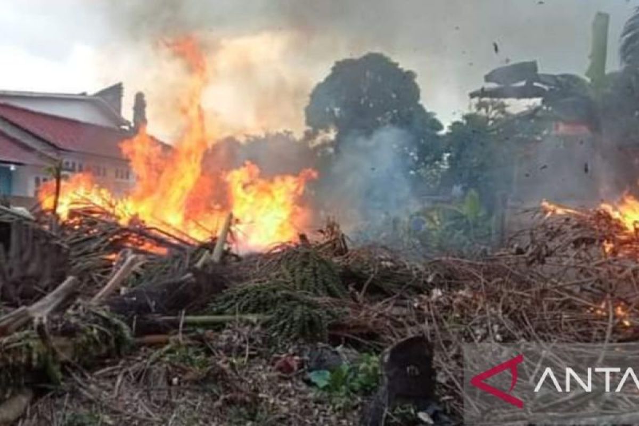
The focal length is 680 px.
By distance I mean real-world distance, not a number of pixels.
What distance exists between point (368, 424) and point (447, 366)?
0.79 m

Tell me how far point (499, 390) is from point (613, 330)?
1519 mm

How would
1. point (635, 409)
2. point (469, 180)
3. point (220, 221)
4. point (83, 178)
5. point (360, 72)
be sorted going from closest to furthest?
1. point (635, 409)
2. point (220, 221)
3. point (83, 178)
4. point (469, 180)
5. point (360, 72)

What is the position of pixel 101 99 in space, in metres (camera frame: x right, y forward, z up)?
(-7.69, 23.94, 3.99)

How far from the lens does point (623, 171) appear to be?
1290 cm

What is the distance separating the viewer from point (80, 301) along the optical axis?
4.81 metres

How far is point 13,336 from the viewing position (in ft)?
12.4

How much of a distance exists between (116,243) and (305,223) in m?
7.21

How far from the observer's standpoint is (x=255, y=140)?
17797 millimetres

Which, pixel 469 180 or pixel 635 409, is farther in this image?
pixel 469 180

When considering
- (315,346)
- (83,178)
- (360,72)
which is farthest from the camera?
(360,72)

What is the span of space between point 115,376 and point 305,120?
16078mm

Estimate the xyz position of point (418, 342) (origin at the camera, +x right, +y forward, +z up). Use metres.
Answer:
(0.51, 3.52, -0.67)

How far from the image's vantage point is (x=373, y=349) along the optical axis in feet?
15.9

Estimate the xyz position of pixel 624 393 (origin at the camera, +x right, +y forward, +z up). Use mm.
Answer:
(1676, 3732, -991)

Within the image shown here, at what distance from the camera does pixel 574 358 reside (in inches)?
170

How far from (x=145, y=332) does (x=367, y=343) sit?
5.21 feet

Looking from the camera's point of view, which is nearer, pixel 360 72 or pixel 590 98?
pixel 590 98

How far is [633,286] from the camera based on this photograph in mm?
5414

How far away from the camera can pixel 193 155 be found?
12.8m

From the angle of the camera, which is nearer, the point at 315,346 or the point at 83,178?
the point at 315,346

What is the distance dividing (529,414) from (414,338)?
69 centimetres

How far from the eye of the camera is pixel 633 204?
10172 mm
